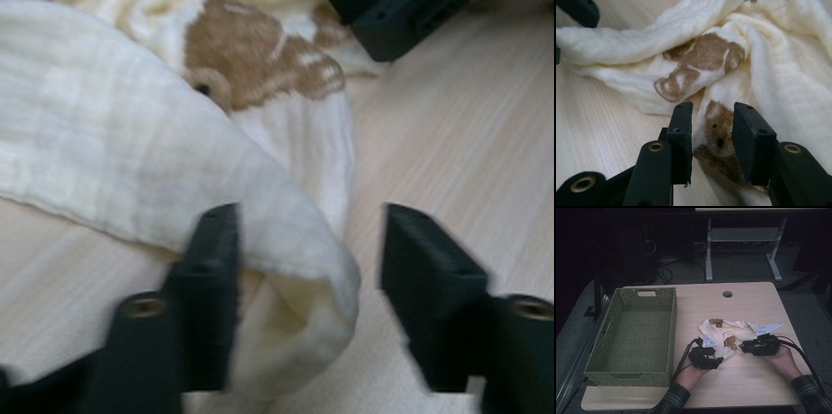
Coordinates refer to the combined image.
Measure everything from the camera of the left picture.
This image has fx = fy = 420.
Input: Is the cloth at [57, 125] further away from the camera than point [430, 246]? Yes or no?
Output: Yes
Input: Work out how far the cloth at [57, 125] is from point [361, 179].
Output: Approximately 3.9 inches
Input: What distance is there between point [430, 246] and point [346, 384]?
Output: Approximately 2.4 inches
